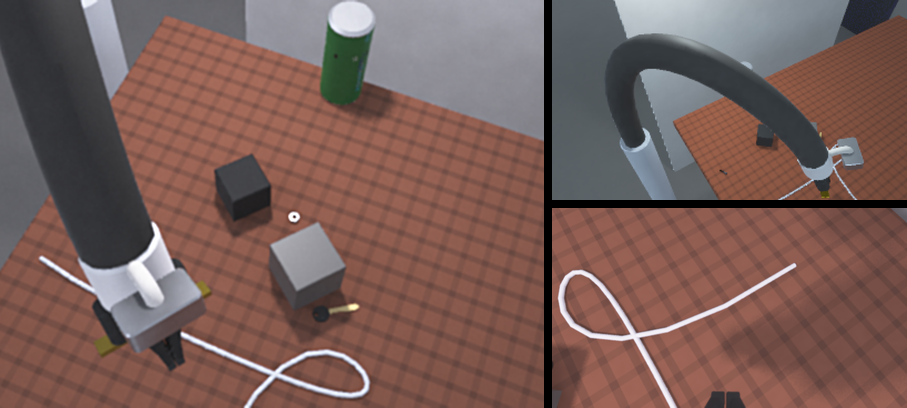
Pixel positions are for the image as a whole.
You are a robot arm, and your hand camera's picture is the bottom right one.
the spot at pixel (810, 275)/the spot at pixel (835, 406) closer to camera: The spot at pixel (835, 406)
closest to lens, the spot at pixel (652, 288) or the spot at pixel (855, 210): The spot at pixel (652, 288)
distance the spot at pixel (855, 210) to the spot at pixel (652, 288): 24.4 cm
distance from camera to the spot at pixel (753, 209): 25.3 cm
